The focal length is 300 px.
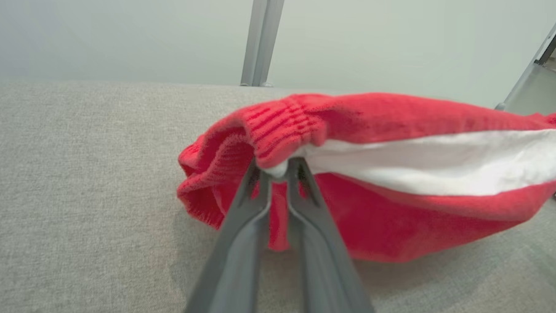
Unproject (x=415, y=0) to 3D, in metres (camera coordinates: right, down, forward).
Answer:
(0.364, -0.414, 0.786)

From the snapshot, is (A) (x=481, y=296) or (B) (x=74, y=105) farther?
(B) (x=74, y=105)

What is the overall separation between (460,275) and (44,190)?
1.057 ft

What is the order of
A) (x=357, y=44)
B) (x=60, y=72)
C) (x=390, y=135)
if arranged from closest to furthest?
(x=390, y=135) → (x=60, y=72) → (x=357, y=44)

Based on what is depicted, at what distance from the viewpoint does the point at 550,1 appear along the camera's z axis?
958 millimetres

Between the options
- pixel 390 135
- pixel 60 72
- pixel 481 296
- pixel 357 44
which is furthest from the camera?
pixel 357 44

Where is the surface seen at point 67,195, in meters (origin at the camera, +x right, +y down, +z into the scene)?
(-0.152, 0.028, 0.208)

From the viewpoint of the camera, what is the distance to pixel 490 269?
25.5 cm

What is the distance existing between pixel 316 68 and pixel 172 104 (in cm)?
54.6

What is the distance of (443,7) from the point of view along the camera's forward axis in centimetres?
83.0

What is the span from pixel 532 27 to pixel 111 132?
52.12 inches

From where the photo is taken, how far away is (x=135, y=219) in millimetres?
207

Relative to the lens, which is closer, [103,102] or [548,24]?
[103,102]

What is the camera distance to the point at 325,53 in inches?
31.17

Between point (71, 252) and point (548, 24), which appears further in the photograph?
point (548, 24)

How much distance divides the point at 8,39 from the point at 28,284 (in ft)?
1.962

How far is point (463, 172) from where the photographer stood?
15.0cm

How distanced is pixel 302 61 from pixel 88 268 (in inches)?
27.91

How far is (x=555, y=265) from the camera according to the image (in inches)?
11.12

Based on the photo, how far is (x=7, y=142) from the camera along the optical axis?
0.774 feet

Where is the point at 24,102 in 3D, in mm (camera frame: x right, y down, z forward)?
(-262, -56, 290)

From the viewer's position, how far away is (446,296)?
224 millimetres

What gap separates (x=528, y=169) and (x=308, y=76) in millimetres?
678
